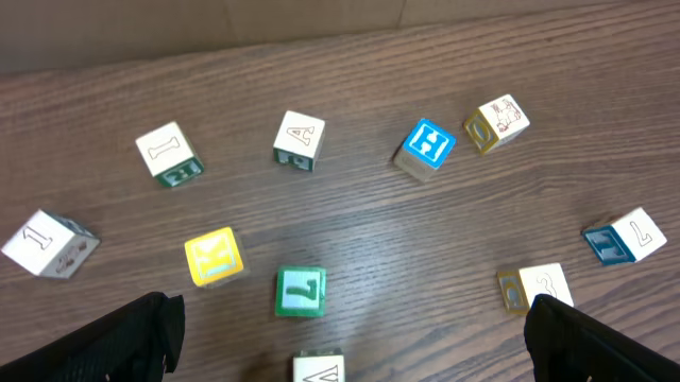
How must the green-faced block at pixel column 301, row 285 translate in the camera frame (left/right, up/down, forward/back) to arrive where the pale block at pixel column 53, row 244 is? Give it in cm. Use signs: + is right and up and forward.
-15.0, 2.6, -0.5
Does the green-faced block at pixel column 301, row 285 come in narrower than 1.2 cm? Answer yes or no.
No.
